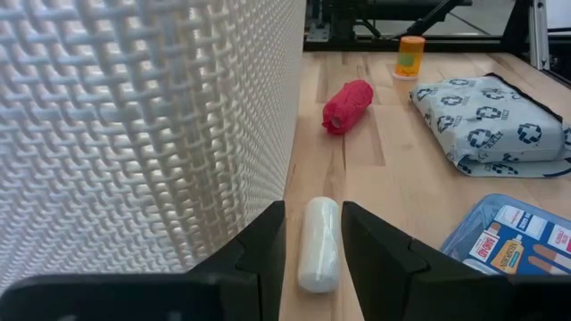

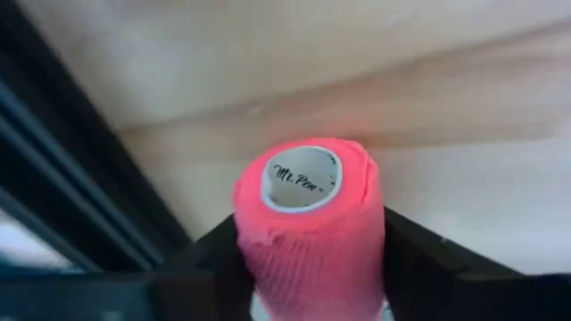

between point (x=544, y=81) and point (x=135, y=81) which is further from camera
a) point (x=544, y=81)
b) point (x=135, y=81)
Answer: b)
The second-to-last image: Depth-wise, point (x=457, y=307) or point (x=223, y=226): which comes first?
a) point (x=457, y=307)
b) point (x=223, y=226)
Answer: a)
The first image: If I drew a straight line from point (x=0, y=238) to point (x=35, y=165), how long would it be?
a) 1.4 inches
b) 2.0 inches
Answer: b)
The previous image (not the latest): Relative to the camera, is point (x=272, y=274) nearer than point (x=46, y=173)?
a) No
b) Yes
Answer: b)
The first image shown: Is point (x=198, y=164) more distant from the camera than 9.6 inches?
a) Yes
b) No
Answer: b)
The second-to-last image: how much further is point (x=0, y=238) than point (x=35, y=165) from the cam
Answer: 0.8 inches
